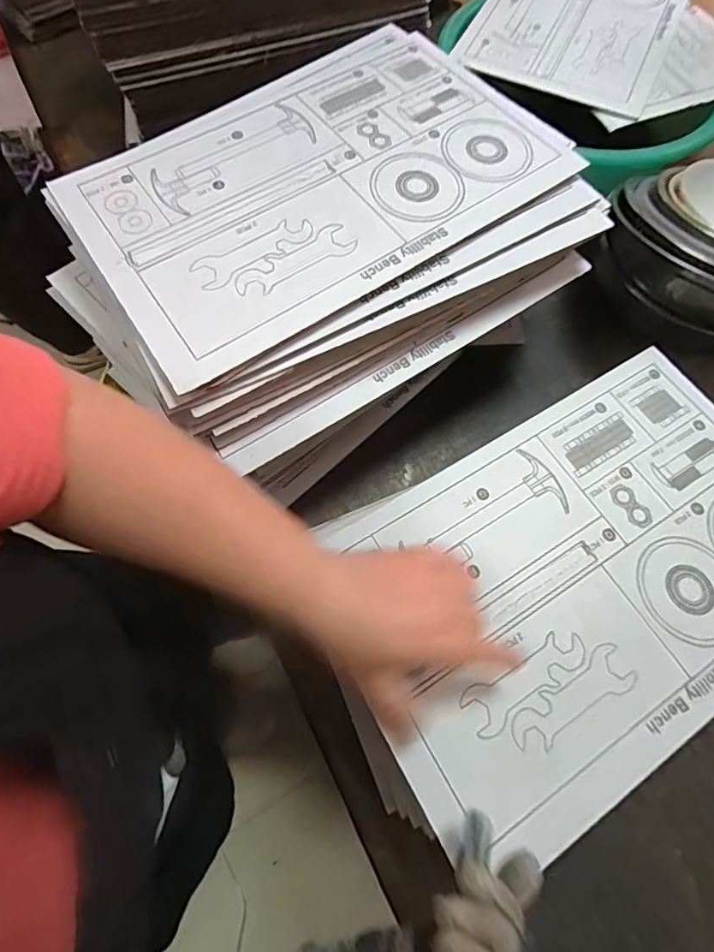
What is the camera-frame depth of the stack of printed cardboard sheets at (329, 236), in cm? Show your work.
Opposite edges: (116, 382), (492, 87)
Physical size across the line of sight ≈ 39.9 cm
Size in pixels = √((492 − 116)² + (382 − 87)²) = 478 px
Focal length ≈ 510 px
Depth = focal length × physical size ÷ size in pixels = 510 × 39.9 ÷ 478 = 42.6 cm
